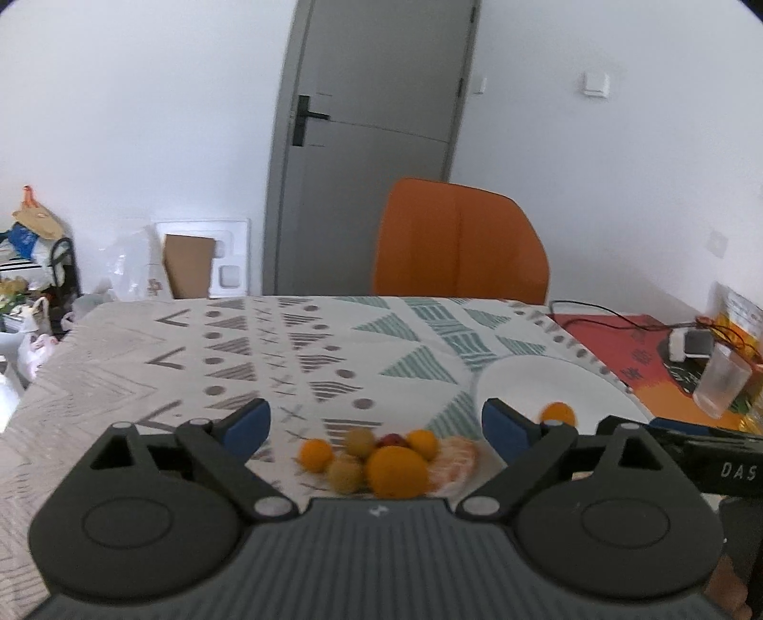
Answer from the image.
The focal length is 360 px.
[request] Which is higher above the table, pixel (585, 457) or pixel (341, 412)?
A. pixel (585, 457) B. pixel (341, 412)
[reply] A
